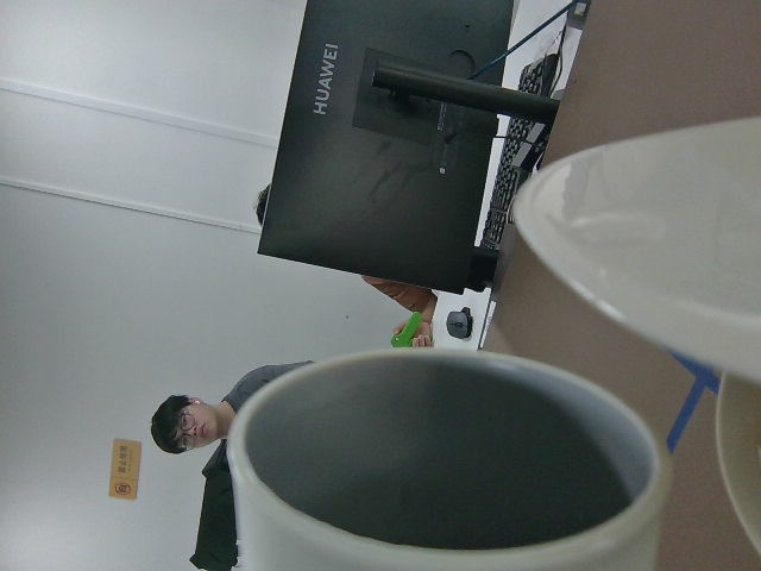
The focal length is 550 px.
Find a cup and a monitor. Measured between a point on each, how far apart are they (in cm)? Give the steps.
Cup: at (395, 458), depth ≈ 14.8 cm
Monitor: at (378, 179), depth ≈ 81.2 cm
Difference in the image plane ≈ 20.2 cm
Depth difference = 81.2 − 14.8 = 66.4 cm
Total distance = √(difference in the image plane² + depth difference²) = √(20.2² + 66.4²) = 69.4 cm
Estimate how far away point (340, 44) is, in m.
0.809
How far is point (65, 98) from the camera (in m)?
2.389
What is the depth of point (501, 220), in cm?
106.3
